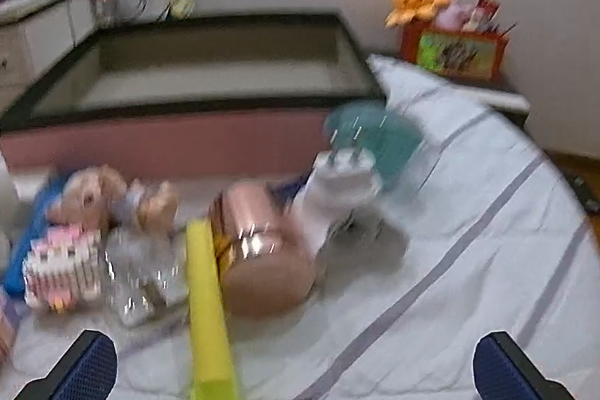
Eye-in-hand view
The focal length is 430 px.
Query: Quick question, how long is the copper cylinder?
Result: That's around 6.9 cm.
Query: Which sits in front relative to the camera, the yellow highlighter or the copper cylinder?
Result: The yellow highlighter, by the look of it.
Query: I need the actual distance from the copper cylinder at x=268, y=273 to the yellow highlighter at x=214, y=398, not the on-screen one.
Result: roughly 6.2 cm
